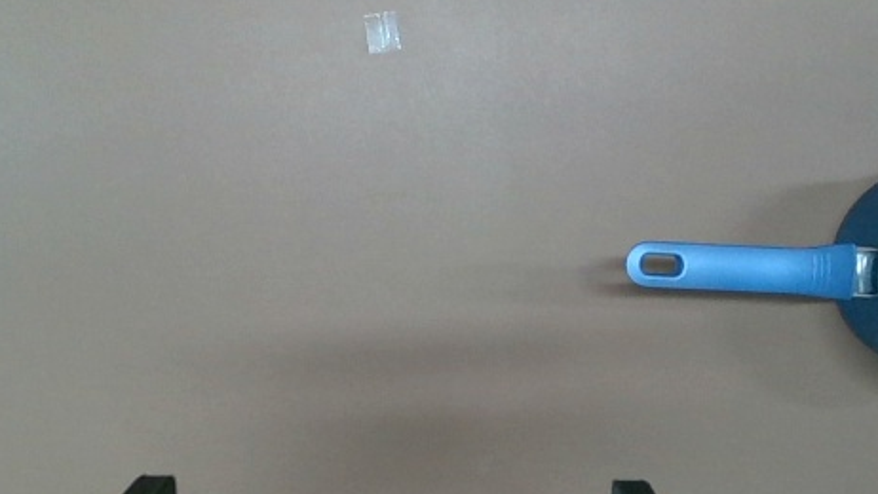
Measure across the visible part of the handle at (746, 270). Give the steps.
Physical size ≈ 15.6 cm
Endpoints: (627, 269), (855, 271)
Size in pixels = sqrt((855 - 627)^2 + (271 - 269)^2) = 228 px
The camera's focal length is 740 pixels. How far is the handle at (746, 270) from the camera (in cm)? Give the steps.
Depth = focal length * physical size / size in pixels = 740 * 15.6 / 228 = 50.6 cm
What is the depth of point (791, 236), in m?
0.56
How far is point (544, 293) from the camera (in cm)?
57.4
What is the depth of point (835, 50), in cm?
55.5
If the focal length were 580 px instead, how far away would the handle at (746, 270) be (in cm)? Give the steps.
Depth = focal length * physical size / size in pixels = 580 * 15.6 / 228 = 39.7 cm
